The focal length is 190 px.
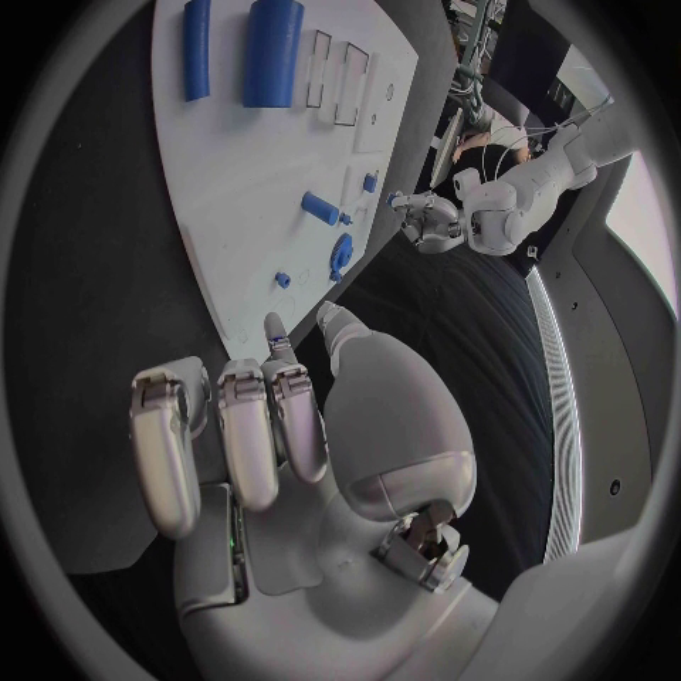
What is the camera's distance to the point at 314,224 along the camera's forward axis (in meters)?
0.212

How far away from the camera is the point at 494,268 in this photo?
1.778 meters

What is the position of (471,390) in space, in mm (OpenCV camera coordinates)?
(703, 207, 823)

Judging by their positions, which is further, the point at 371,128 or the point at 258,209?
the point at 371,128

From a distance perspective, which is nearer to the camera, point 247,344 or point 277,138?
point 277,138

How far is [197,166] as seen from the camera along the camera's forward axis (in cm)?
8.1

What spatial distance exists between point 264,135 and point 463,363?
110.2 centimetres

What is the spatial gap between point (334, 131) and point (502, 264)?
3.081 m

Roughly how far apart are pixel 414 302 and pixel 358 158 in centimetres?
86.8

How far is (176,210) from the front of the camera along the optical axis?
8.5 centimetres

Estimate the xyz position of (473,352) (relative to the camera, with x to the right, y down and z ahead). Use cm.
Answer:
(81.6, 5.6, 95.6)

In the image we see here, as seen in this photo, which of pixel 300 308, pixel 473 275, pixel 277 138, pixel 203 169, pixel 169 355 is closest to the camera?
pixel 203 169

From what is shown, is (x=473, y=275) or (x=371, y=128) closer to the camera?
(x=371, y=128)

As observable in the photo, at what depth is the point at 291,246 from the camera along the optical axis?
0.196 metres

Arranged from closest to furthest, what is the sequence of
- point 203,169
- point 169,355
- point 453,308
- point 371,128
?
1. point 203,169
2. point 169,355
3. point 371,128
4. point 453,308

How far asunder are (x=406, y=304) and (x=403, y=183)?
561 mm

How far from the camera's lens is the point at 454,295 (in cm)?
116.4

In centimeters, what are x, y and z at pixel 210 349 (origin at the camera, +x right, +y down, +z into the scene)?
(-13.9, 0.8, 18.7)

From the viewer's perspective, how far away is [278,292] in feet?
0.736

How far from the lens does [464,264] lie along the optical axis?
4.859 feet

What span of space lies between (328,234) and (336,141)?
112mm

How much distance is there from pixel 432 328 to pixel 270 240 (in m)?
0.963

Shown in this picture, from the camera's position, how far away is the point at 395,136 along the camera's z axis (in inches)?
10.52
